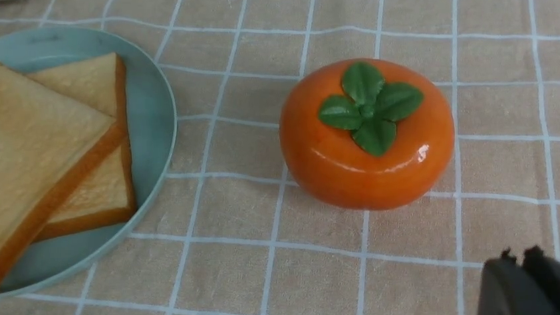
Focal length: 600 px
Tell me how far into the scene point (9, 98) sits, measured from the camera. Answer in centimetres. 35.0 cm
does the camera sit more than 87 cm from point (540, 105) No
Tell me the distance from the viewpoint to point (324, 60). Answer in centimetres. 39.0 cm
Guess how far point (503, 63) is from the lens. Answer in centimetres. 37.2 cm
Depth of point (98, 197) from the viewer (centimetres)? 32.9 cm
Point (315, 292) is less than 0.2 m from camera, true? No
